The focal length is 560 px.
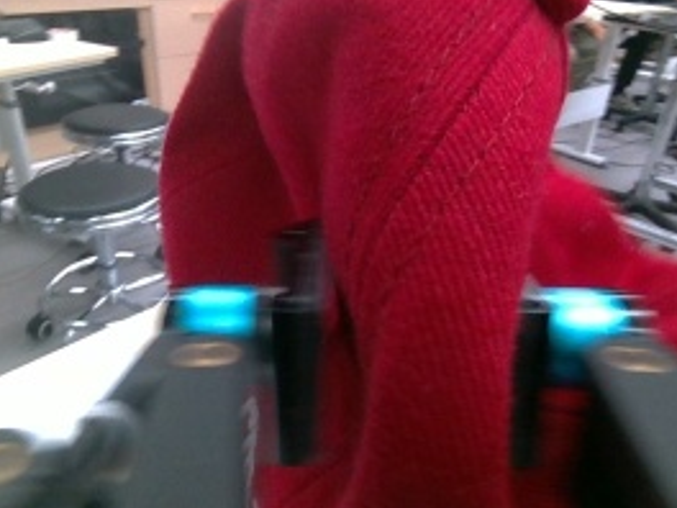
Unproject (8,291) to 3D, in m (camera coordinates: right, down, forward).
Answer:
(-0.954, 0.108, 1.598)

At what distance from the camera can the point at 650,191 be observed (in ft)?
7.687

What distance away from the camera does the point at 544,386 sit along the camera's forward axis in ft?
0.269

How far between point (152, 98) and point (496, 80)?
2863mm

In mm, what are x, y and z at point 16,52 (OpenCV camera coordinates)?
(-832, -520, 1410)

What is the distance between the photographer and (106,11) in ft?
7.755

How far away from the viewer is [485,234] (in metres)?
0.072

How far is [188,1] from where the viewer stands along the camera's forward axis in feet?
8.597

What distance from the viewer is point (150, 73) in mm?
2623

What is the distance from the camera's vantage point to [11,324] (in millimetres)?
1472

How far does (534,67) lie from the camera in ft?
0.245

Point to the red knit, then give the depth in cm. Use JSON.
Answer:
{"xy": [406, 252], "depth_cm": 7.4}

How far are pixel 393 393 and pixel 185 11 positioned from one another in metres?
2.912

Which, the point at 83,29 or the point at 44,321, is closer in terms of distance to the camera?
the point at 44,321

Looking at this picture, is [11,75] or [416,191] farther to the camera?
[11,75]

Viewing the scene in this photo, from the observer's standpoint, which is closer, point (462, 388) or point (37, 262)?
point (462, 388)

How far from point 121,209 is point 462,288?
1.205 m

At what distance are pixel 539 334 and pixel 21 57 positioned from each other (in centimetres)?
159.8
